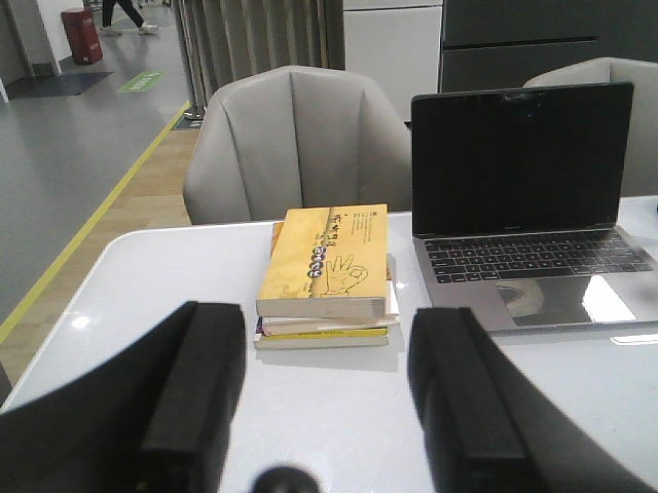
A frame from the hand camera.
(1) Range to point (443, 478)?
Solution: Point (443, 478) has a depth from the camera of 3.1 in.
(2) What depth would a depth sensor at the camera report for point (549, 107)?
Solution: From the lens, point (549, 107) is about 27.1 in away.
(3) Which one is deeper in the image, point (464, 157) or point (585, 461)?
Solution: Of point (585, 461) and point (464, 157), the one farther from the camera is point (464, 157).
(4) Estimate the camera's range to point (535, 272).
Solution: Along the camera's viewing axis, point (535, 272) is 25.9 in out.
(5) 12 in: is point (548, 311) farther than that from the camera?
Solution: yep
